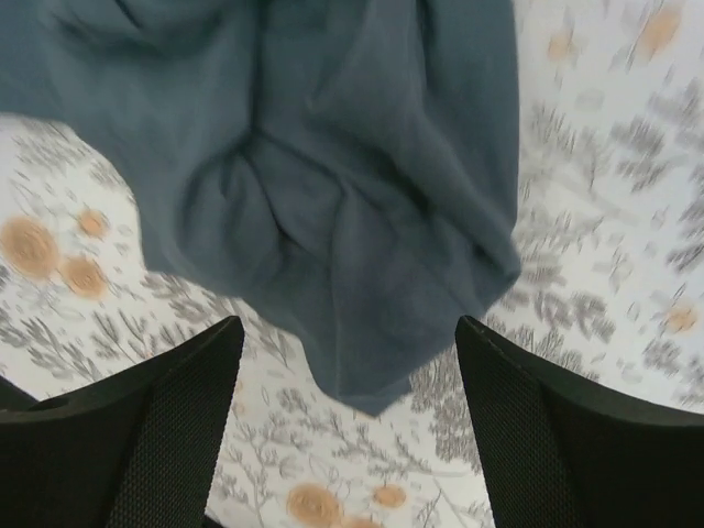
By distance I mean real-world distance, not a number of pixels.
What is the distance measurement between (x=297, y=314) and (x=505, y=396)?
142mm

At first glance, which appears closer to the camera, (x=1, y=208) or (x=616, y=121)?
(x=616, y=121)

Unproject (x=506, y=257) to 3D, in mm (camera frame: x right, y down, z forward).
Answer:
(71, -5, 200)

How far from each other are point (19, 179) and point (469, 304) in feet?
0.918

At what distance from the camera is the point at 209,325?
0.898 feet

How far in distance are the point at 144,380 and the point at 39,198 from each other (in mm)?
244

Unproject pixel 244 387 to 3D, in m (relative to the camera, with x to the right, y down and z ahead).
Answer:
(-0.071, 0.078, 0.283)

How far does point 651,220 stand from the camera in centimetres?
21.5

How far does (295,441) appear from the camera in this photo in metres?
0.289

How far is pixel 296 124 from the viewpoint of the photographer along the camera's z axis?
0.188m

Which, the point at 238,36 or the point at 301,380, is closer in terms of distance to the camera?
the point at 238,36

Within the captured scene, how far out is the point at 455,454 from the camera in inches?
10.70

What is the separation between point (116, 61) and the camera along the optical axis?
0.184 metres

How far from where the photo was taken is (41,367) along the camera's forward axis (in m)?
0.307

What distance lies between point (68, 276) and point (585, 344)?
0.321 metres

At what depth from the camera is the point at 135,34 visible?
175 millimetres

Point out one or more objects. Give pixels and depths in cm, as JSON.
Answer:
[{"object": "flowered tablecloth", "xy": [616, 132], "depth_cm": 20.6}]
